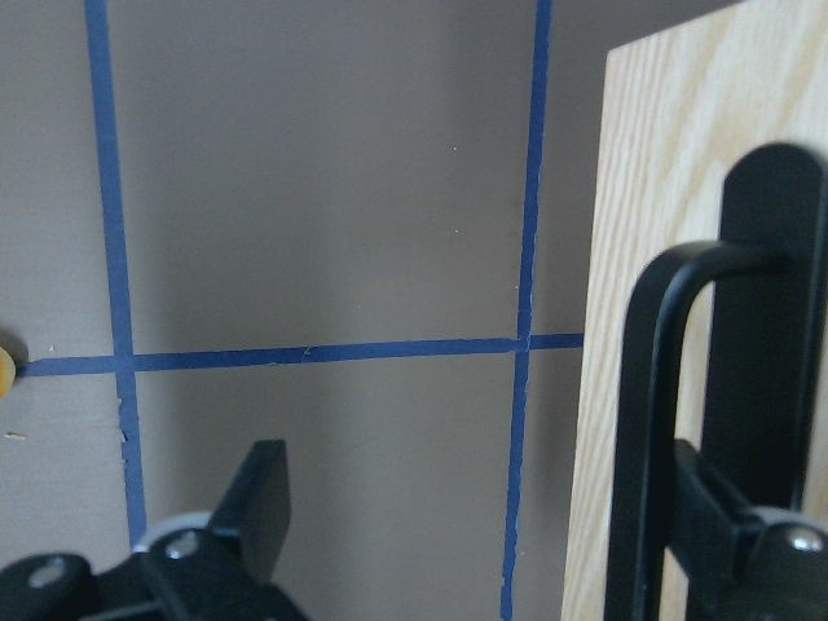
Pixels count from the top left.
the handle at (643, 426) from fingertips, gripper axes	right 3.6cm, then up 1.9cm, then back 2.5cm
